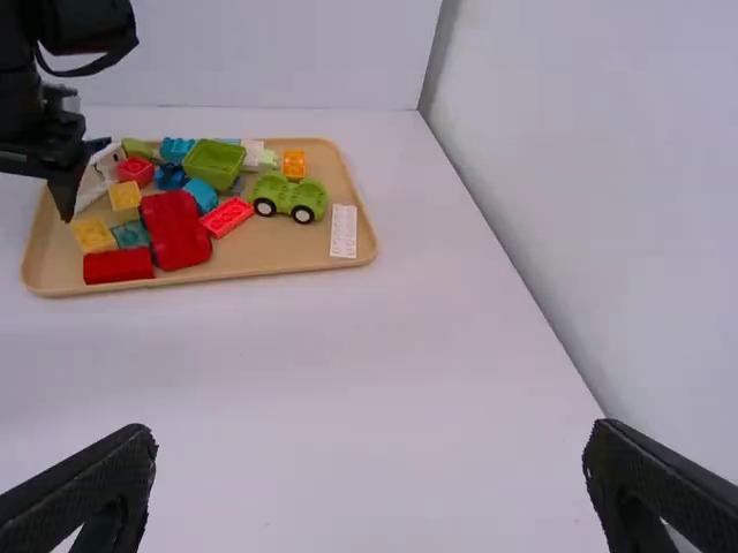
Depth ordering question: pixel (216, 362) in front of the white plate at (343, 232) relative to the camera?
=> yes
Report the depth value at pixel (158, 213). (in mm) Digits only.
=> 497
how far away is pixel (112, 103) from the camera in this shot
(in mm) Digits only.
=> 693
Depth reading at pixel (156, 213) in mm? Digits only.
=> 497
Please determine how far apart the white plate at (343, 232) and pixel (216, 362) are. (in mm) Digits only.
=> 224
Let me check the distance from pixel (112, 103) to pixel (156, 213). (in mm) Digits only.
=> 325
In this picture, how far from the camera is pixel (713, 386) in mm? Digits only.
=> 378
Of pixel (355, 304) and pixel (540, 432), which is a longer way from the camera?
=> pixel (355, 304)
